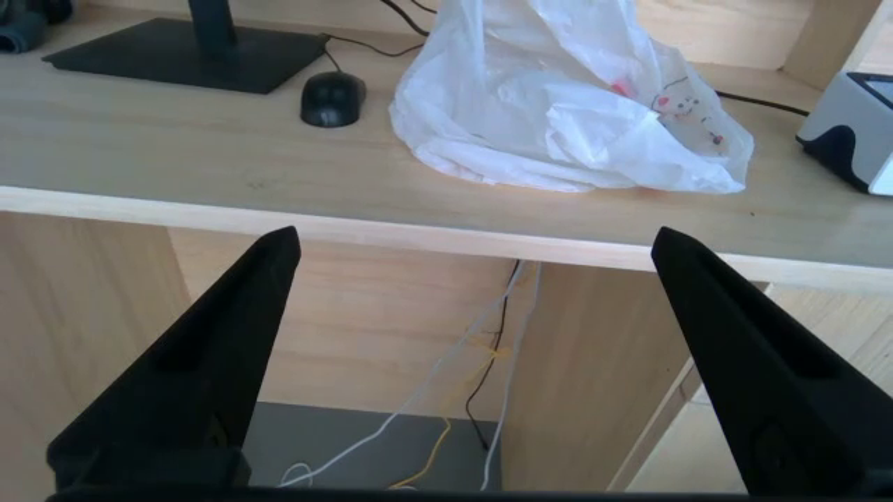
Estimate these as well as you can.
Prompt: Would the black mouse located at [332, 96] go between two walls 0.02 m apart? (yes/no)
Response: No.

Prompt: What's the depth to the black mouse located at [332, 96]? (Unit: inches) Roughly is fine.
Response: Roughly 15 in from the viewpoint.

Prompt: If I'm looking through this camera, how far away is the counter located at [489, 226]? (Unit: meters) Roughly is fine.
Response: Maybe 0.27 m.

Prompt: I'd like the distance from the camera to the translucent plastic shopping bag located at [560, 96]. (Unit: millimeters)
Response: It's about 243 mm away.

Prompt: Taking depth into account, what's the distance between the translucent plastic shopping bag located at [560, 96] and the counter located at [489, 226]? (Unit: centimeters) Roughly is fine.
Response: Approximately 8 cm.

